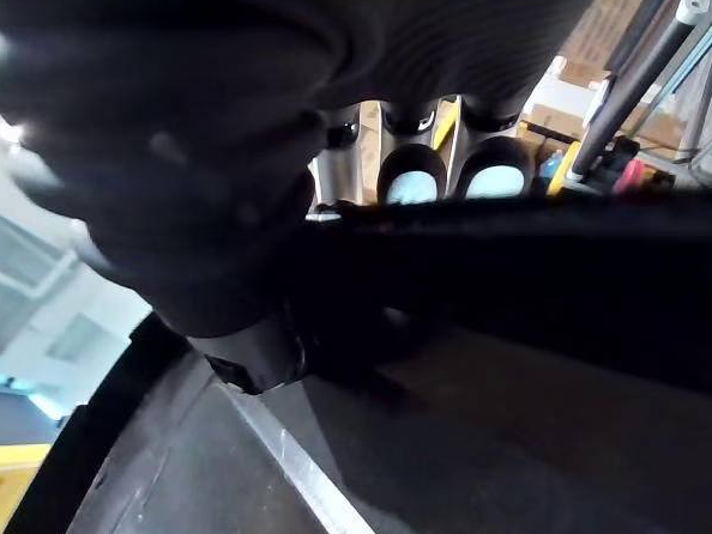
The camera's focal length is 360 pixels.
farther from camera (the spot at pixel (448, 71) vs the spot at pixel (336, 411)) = The spot at pixel (336, 411).
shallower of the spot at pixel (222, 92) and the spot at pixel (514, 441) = The spot at pixel (222, 92).
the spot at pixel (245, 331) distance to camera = 0.084 meters.
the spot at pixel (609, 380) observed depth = 0.083 meters.
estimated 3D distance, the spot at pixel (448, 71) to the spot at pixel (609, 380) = 0.075 meters.
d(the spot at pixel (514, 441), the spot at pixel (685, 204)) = 0.063 meters.
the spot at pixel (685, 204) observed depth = 0.080 meters.
